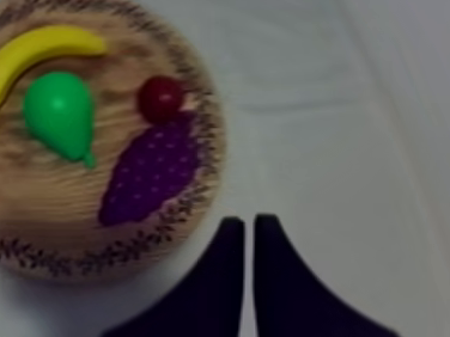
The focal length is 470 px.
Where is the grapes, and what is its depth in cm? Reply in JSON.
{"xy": [149, 172], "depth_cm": 38.9}
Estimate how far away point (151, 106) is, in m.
0.43
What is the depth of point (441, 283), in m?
0.55
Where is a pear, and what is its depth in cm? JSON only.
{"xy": [60, 115], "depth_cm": 37.2}
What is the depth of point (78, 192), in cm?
39.5
